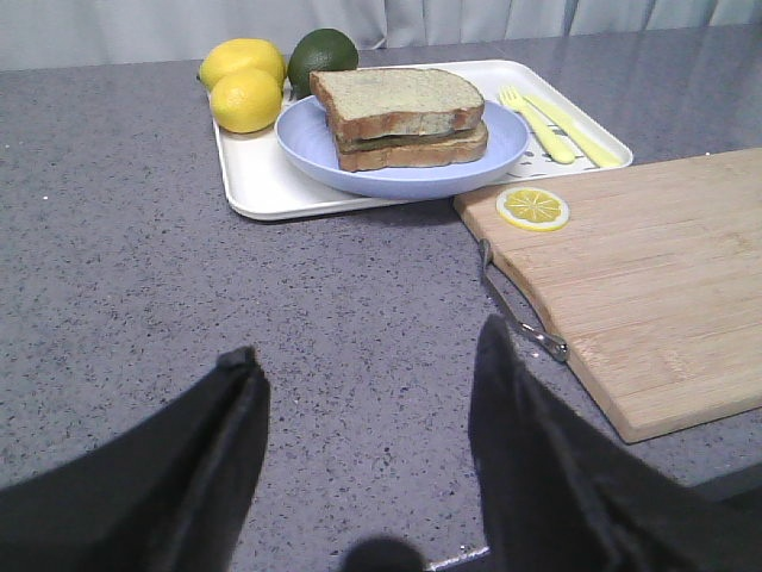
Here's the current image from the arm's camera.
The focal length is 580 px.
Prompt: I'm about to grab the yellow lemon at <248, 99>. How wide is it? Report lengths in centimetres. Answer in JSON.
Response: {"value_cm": 6.5}

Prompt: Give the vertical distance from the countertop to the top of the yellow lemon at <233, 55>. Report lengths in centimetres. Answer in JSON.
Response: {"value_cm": 6.2}

